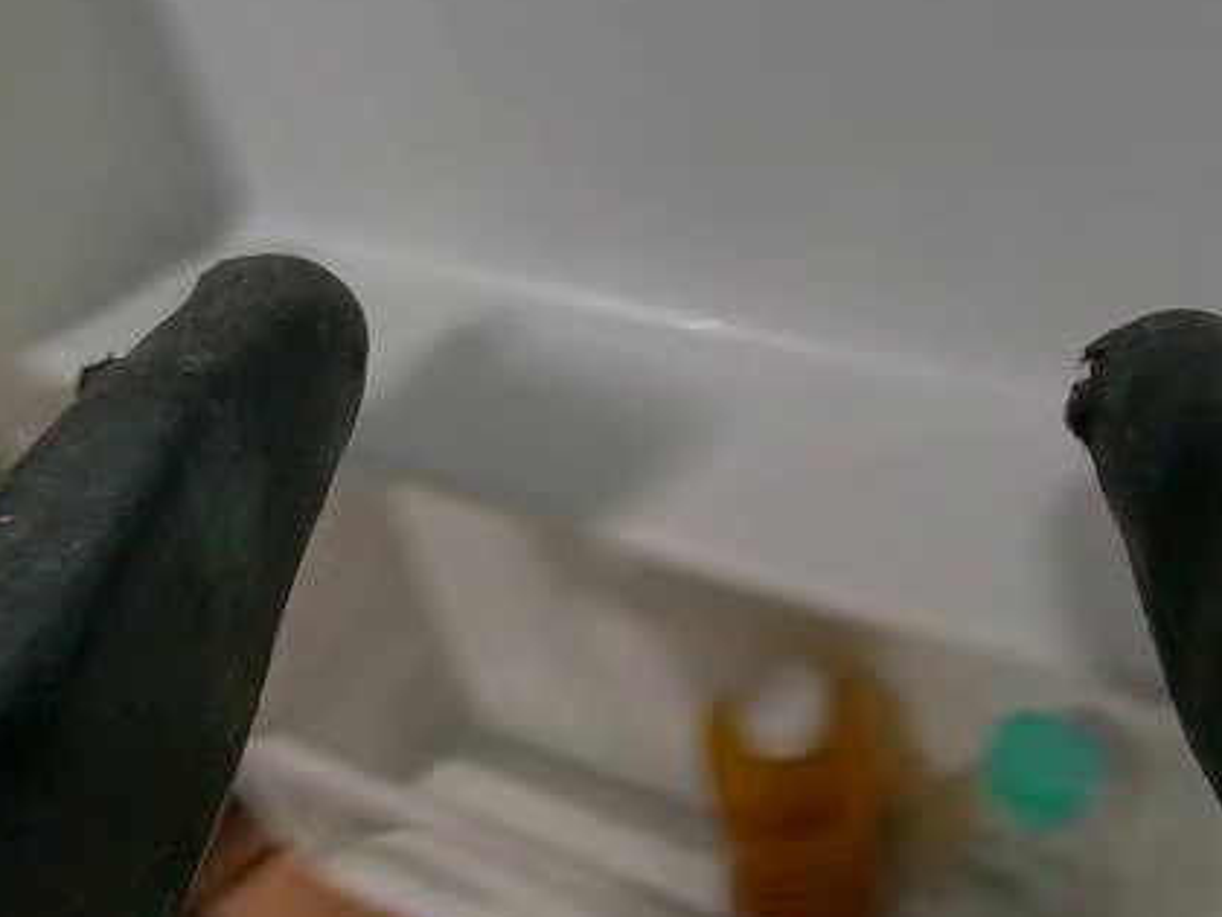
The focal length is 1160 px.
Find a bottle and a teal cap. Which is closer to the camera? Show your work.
Bottle: at (798, 743), depth ≈ 36.1 cm
Teal cap: at (1043, 764), depth ≈ 29.9 cm
Comparison: 29.9 < 36.1
Closer to the camera: teal cap
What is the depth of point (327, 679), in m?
0.441
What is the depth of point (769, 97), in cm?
20.4
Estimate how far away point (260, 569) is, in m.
0.080
